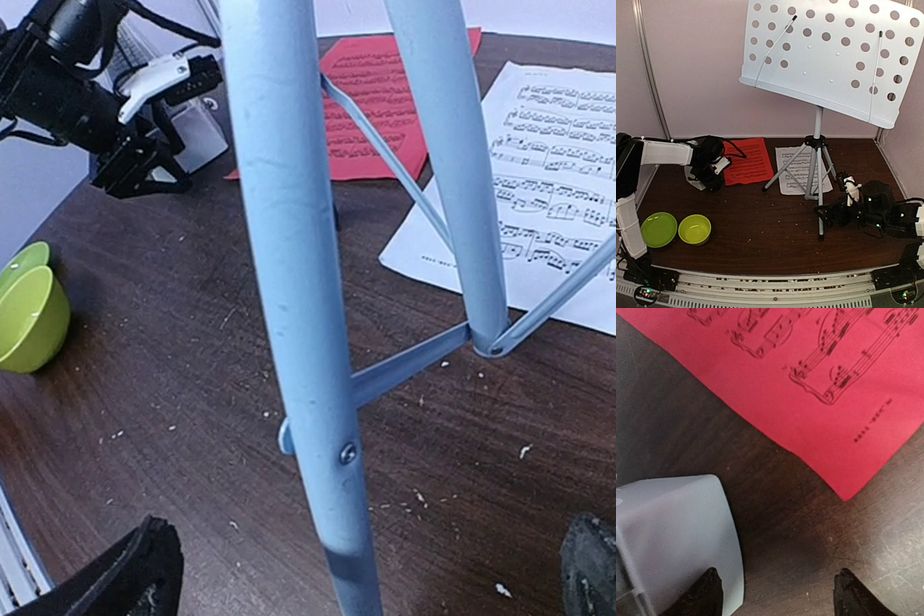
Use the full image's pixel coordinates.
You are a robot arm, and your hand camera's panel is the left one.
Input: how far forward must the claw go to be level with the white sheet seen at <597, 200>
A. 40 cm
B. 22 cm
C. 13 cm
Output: B
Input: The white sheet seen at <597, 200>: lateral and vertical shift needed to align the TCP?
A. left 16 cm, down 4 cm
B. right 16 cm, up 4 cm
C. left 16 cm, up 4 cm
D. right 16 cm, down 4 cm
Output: B
